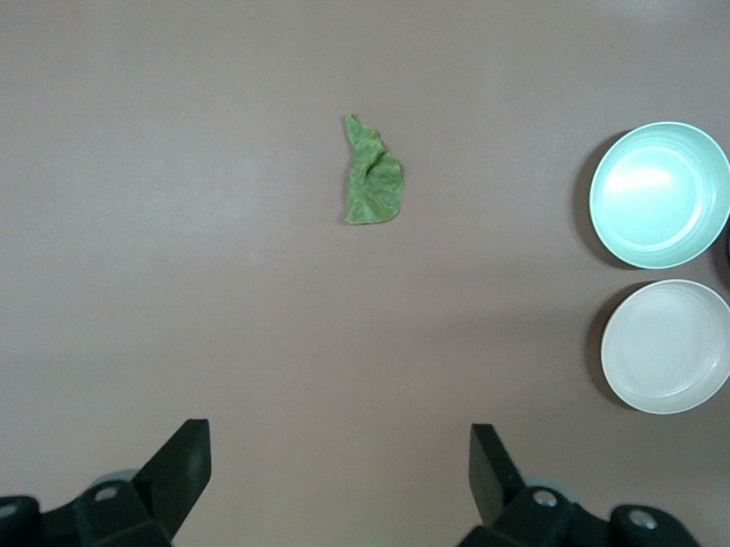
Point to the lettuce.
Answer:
(373, 173)

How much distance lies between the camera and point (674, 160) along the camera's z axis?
0.608 m

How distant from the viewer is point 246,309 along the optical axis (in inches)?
24.98

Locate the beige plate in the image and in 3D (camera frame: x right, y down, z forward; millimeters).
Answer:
(664, 345), at (436, 99, 645)

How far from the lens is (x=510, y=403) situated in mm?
658

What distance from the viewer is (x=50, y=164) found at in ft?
1.981

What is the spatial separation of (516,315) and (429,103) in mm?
324

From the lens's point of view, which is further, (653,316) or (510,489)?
(653,316)

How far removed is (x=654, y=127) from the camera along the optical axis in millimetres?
586

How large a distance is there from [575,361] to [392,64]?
1.637 ft

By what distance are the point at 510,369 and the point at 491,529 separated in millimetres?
598

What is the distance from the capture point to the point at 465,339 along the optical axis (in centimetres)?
64.4

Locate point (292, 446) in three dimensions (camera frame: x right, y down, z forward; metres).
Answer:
(-0.114, 0.252, 0.661)

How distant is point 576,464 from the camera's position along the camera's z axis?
2.201 feet

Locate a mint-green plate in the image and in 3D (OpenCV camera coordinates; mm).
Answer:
(660,194), at (410, -118, 614)

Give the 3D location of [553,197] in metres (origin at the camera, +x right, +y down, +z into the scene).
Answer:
(0.261, -0.114, 0.621)

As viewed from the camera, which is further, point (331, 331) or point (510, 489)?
point (331, 331)

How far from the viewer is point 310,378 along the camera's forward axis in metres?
0.648

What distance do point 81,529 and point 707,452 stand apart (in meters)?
0.847
